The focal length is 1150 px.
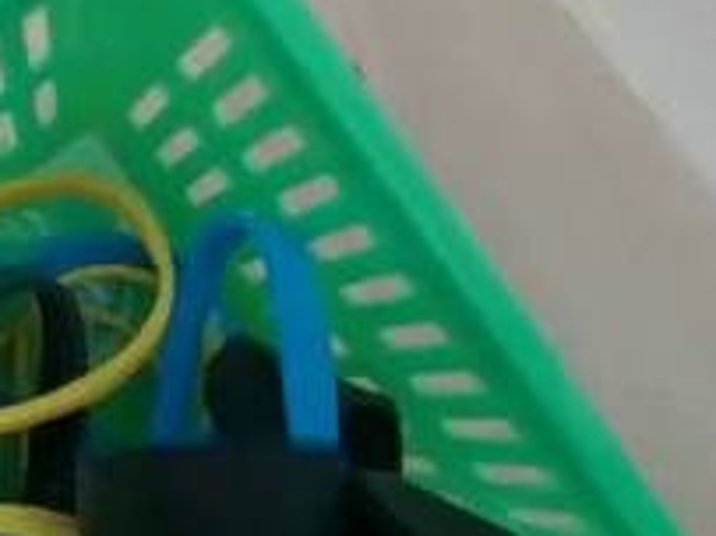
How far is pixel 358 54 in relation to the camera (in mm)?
186

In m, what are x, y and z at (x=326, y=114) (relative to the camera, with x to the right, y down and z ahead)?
(-0.004, -0.016, 0.125)

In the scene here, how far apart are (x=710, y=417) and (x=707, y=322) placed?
1.5 centimetres

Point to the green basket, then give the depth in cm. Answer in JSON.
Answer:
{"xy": [393, 319], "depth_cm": 14.4}

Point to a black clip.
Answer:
(372,431)

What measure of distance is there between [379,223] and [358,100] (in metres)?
0.014

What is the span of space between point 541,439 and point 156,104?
6.5cm

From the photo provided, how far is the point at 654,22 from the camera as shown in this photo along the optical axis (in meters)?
0.202

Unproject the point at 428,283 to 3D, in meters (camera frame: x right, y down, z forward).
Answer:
(0.007, 0.002, 0.132)

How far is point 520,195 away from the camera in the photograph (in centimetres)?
19.3

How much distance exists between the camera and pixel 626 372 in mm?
198

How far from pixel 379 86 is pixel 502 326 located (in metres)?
0.068

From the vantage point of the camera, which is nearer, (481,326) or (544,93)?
(481,326)

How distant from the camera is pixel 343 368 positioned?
0.539 ft

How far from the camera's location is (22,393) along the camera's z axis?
5.99 inches

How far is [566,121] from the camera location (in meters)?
0.196

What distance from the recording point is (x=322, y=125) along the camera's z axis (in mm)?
127

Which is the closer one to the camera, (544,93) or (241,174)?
(241,174)
